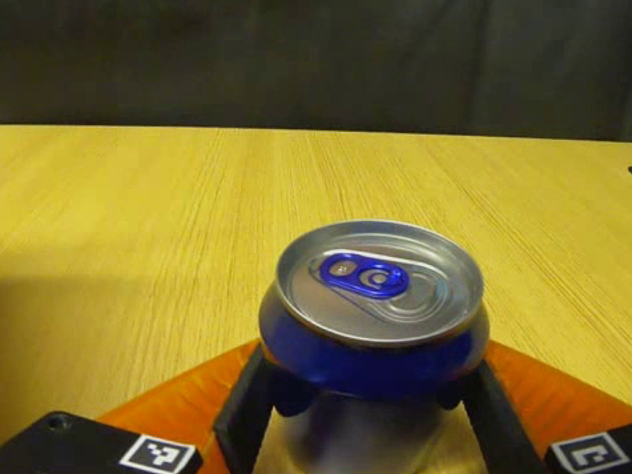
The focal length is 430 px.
Operator: Is it the spot at [498, 472] or the spot at [413, 429] that's farther from the camera? Return JSON.
Robot: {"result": "spot at [413, 429]"}
Operator: What's the depth to the spot at [358, 272], in centimeters? Return JSON.
Robot: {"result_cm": 11.3}
Operator: Based on this photo, what's the distance between the spot at [498, 472] and the spot at [176, 236], in centimeters? Return JSON.
Robot: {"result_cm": 26.6}
Operator: For this image, determine the depth of the spot at [176, 236]. Measure in centimeters. Return JSON.
Robot: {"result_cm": 29.8}
Operator: What is the distance between the spot at [358, 272] and the spot at [413, 429], measured point to point, in centimeters? Return JSON.
Robot: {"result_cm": 5.7}
Operator: Calculate the distance from the spot at [567, 117] to the spot at [347, 101]. Measure in centimeters. Return JSON.
Robot: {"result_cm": 34.0}
Operator: Tell me if the spot at [567, 117] is nearer to the camera than 40 centimeters. Return JSON.
Robot: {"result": false}
